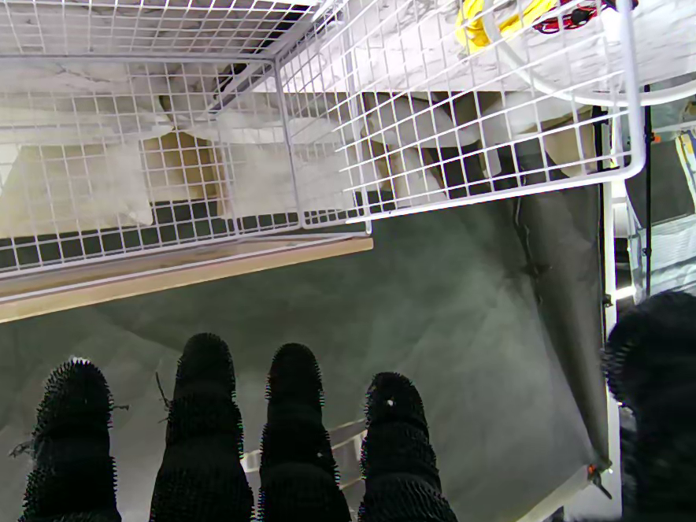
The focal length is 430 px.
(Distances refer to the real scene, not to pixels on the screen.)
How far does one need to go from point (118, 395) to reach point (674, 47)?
962 millimetres

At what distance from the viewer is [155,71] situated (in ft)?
1.263

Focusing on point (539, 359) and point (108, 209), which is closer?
point (108, 209)

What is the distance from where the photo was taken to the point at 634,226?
2.272 m

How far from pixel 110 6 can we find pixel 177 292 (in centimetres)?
52.9

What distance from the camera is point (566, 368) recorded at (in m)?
1.412

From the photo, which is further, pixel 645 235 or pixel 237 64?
pixel 645 235

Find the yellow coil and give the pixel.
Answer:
(501, 9)

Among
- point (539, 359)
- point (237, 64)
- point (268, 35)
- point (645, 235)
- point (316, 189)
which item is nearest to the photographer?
point (268, 35)

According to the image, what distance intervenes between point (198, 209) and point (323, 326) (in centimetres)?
33.7

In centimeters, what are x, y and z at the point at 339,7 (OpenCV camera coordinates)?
(-0.6, -16.4, 28.2)

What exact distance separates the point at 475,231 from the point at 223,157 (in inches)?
27.96

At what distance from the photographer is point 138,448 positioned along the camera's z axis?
669 mm

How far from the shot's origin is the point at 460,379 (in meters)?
1.103

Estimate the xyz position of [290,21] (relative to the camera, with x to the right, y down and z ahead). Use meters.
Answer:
(-0.042, -0.173, 0.310)

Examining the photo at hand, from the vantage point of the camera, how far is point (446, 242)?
3.664 feet

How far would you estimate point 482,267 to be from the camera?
1.205 metres

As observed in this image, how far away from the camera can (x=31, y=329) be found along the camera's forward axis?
61.2cm
